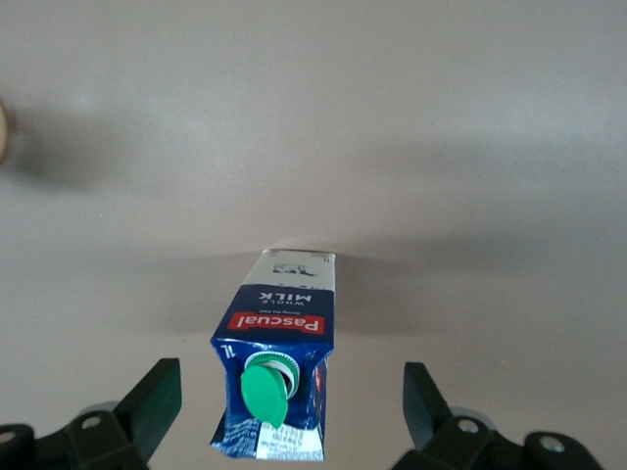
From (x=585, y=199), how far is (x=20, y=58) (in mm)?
566

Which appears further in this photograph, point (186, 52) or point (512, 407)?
point (512, 407)

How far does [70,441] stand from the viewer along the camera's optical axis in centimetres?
9.7

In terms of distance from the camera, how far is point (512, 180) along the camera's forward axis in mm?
373

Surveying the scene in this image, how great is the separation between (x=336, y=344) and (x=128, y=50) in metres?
0.362

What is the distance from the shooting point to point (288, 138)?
1.216 feet

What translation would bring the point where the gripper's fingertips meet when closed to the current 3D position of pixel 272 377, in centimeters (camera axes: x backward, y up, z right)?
(-3.4, -1.0, -1.3)

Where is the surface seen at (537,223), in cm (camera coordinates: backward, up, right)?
(-38.3, 1.6, 22.4)

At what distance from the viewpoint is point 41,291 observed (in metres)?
0.417

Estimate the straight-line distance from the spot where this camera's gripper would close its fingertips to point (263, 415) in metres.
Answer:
0.054

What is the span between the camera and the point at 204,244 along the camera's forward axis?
1.309 feet

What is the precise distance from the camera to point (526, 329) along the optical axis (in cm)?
41.0

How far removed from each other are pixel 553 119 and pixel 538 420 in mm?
335

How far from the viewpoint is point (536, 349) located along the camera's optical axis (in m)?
0.415

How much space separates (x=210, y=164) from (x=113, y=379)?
0.918 ft

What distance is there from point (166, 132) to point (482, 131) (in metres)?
0.308

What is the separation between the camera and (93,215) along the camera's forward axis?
0.395 m

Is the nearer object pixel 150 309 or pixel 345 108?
pixel 345 108

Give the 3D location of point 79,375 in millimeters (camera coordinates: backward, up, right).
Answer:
(-441, -160, -278)

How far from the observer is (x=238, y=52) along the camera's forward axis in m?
0.353

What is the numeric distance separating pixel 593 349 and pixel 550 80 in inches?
11.37

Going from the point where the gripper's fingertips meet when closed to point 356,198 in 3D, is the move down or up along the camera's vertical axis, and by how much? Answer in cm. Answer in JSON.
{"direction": "up", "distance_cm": 10.3}

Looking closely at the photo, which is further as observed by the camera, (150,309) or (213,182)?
(150,309)

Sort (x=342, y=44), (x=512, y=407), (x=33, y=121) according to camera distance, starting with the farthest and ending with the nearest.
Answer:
(x=512, y=407) → (x=33, y=121) → (x=342, y=44)

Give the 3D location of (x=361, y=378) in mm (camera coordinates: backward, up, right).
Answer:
(-431, -158, 50)

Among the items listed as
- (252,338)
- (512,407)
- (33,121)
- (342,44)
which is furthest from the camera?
(512,407)

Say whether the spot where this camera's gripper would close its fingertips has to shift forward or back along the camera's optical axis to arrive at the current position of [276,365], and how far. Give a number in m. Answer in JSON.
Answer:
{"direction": "forward", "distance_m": 0.042}
